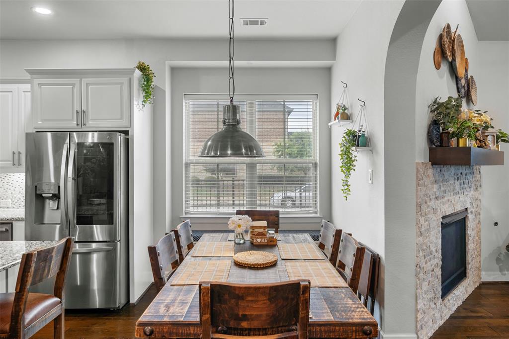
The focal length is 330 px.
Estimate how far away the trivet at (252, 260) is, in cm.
232.3
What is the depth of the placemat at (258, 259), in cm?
232.3
